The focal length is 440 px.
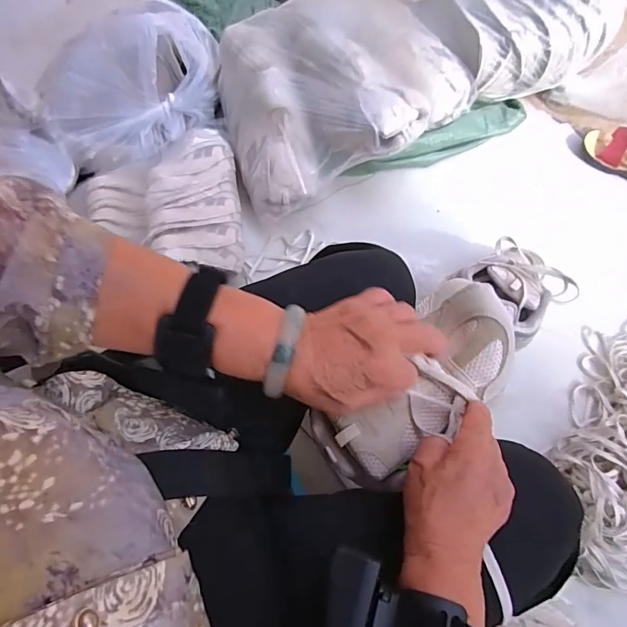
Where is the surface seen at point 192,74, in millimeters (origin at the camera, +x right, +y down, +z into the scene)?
(-218, -431, 816)

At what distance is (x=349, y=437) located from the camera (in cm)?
36.9

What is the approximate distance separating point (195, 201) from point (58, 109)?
299 mm

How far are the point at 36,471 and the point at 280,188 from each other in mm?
706

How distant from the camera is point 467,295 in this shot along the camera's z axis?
1.256 ft

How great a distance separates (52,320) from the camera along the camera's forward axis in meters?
0.259

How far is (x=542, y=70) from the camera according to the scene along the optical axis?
0.875 metres

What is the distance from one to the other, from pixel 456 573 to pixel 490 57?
3.028 feet

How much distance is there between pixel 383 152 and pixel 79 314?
0.681 metres

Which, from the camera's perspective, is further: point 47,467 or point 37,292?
point 37,292

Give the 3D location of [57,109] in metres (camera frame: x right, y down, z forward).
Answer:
(-0.453, -0.361, 0.801)

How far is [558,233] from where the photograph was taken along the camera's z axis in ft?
2.889

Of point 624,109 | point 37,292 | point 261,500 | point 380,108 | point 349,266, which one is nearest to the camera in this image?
point 37,292

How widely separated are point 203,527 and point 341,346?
0.476ft

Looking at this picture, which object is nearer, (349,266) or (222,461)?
(222,461)

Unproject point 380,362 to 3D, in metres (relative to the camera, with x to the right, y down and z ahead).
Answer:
(0.045, 0.033, 0.297)

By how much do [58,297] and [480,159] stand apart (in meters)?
0.898

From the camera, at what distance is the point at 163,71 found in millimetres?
828

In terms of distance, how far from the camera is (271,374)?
0.960 ft

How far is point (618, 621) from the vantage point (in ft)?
2.121

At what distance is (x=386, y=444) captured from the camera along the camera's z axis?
1.188 ft

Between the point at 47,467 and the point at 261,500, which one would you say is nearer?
the point at 47,467

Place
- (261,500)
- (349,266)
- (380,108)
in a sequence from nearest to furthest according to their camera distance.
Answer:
(261,500) < (349,266) < (380,108)
